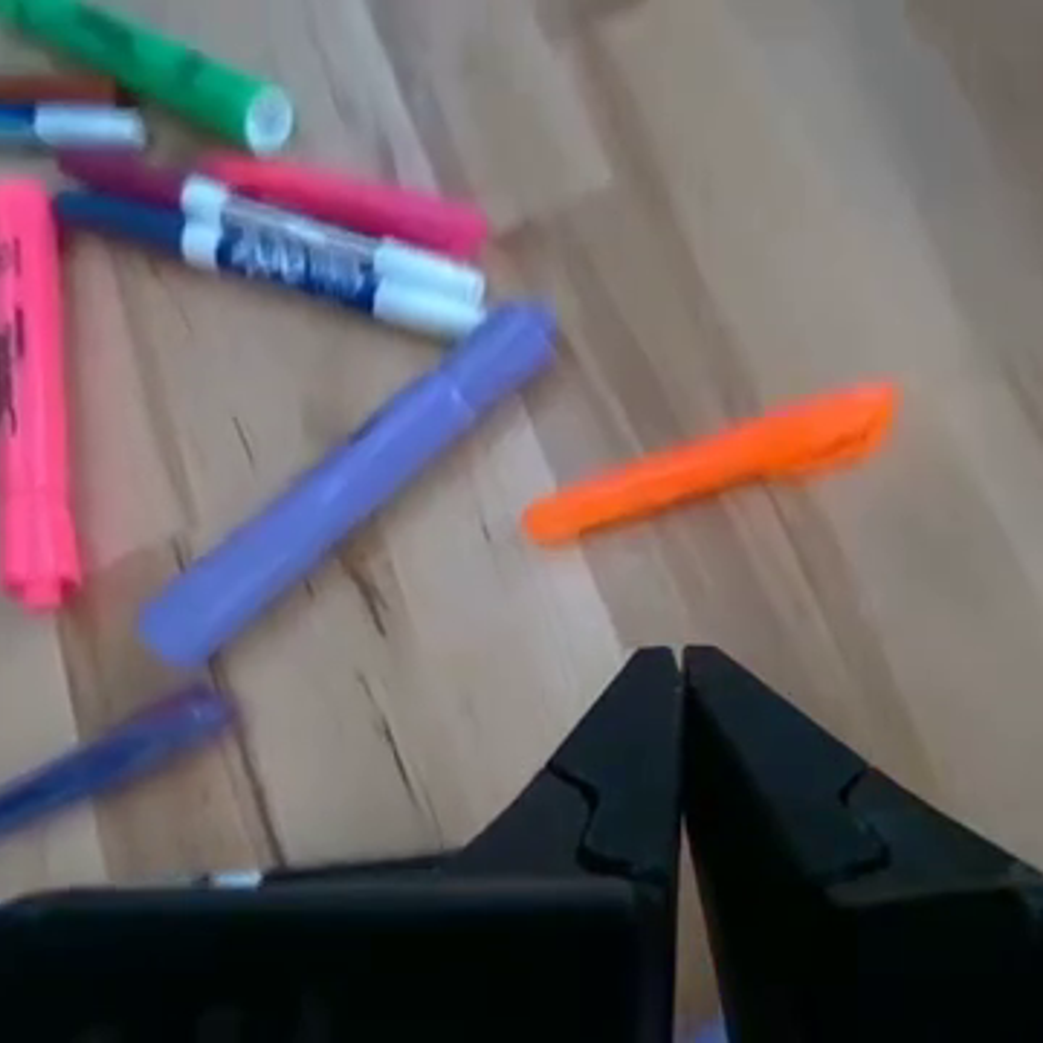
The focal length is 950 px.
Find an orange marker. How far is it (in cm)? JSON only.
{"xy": [815, 436], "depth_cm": 21.0}
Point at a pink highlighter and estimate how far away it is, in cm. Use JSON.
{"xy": [42, 569], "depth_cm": 22.6}
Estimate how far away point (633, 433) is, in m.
0.23
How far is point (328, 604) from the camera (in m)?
0.23
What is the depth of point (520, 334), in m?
0.23
